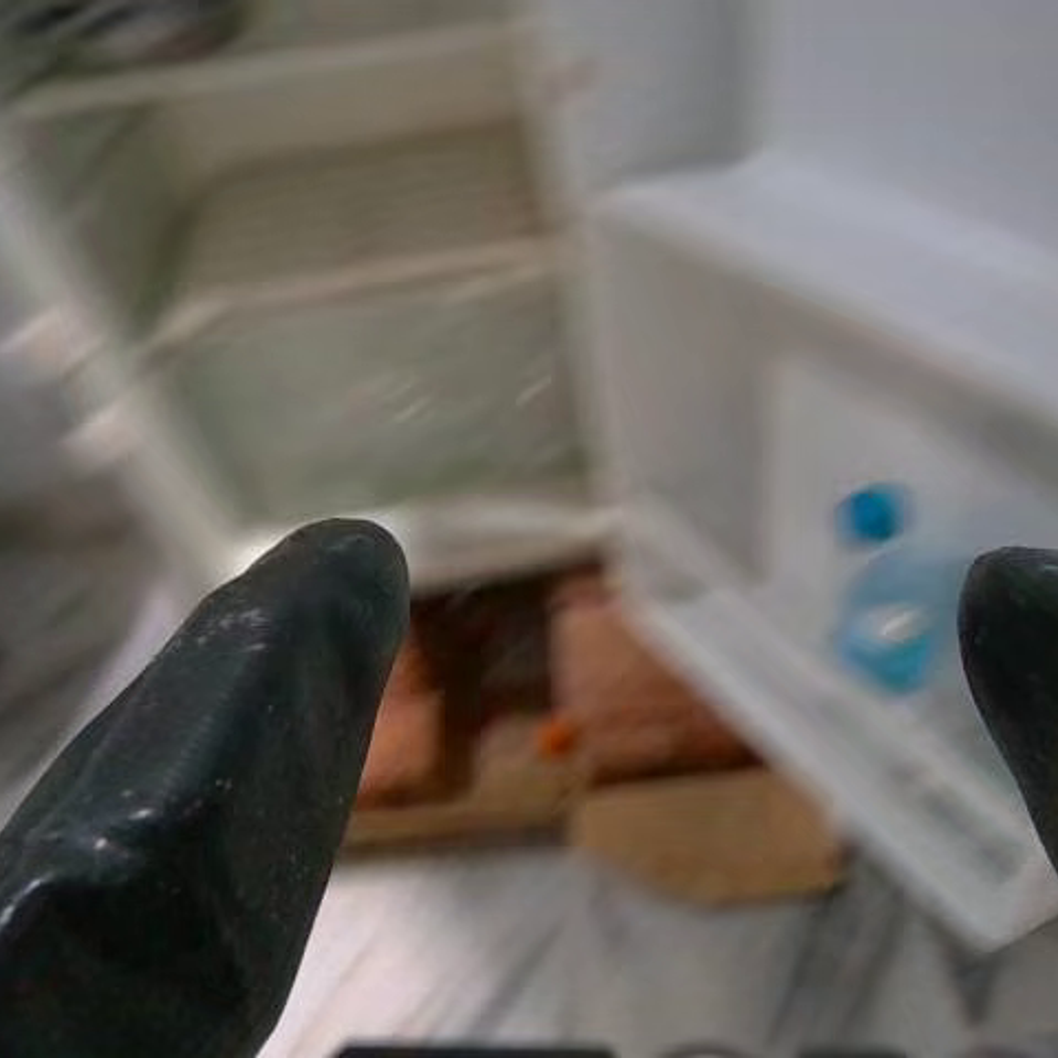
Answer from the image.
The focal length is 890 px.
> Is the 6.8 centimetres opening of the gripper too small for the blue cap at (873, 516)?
no
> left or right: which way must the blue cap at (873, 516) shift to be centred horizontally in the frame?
left
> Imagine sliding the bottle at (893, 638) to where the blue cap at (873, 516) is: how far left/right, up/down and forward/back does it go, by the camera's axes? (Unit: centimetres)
left: 1.8 / up: 6.5 / back: 2.7
